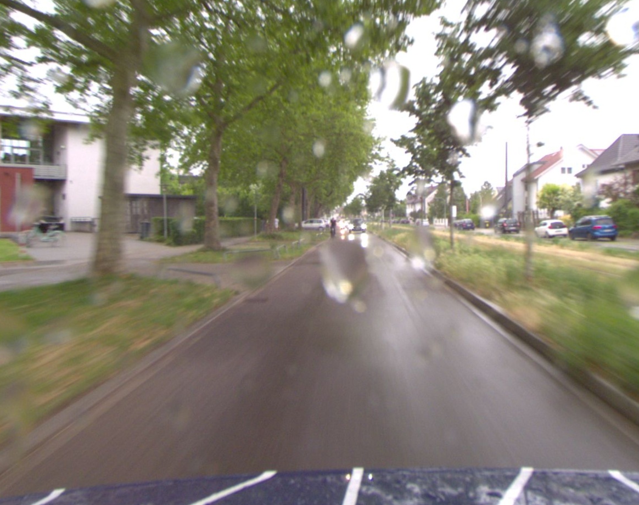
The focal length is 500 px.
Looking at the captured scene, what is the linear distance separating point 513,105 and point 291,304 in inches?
240

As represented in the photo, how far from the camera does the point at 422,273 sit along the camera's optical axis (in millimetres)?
14263

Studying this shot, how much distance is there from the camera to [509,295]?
8501 mm

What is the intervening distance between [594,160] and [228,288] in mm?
65392

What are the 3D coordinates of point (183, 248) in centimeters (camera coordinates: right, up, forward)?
(-682, 25, 2623)

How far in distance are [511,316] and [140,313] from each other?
5.78 metres

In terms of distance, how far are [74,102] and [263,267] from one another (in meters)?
9.48

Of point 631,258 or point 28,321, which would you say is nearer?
point 28,321

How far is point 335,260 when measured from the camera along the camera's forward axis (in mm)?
19075

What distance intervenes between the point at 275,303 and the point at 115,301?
2883mm

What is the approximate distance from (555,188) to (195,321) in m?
52.9

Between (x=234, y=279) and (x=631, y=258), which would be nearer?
(x=234, y=279)

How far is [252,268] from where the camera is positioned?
16.6 metres

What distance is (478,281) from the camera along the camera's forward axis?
32.1ft

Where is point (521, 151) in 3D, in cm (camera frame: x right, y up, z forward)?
(358, 179, 844)

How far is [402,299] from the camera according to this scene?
32.4 feet

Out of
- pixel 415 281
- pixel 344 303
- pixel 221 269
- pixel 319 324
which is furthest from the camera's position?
pixel 221 269

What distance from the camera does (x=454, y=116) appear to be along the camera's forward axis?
14.3 m

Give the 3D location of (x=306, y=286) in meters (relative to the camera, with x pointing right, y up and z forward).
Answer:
(-0.26, -0.81, 12.32)

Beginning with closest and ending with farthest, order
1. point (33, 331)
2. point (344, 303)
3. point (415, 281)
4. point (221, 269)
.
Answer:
point (33, 331)
point (344, 303)
point (415, 281)
point (221, 269)

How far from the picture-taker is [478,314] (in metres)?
8.11

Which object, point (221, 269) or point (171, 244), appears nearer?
point (221, 269)

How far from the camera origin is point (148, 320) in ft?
26.4
